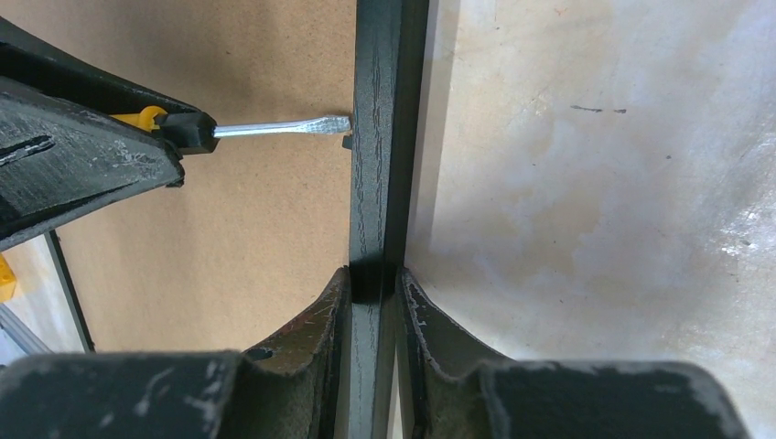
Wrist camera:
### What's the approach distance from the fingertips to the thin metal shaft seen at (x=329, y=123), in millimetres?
28 millimetres

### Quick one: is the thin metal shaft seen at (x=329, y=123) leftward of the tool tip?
yes

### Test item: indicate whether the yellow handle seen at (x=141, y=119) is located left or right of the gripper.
left

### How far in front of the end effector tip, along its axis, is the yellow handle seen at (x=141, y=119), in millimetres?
22 millimetres

